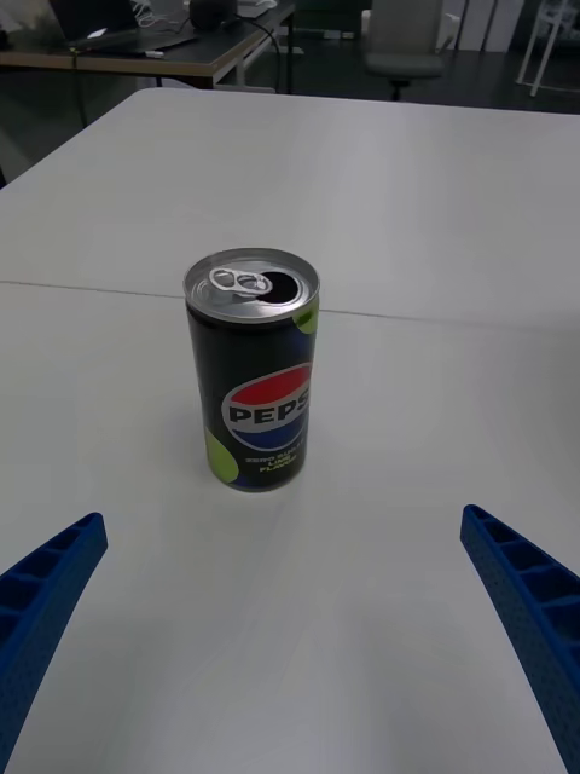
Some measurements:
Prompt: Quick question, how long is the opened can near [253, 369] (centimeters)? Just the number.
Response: 11.5

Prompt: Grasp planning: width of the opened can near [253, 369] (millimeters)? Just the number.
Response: 47

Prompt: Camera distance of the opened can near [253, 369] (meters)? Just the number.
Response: 0.179

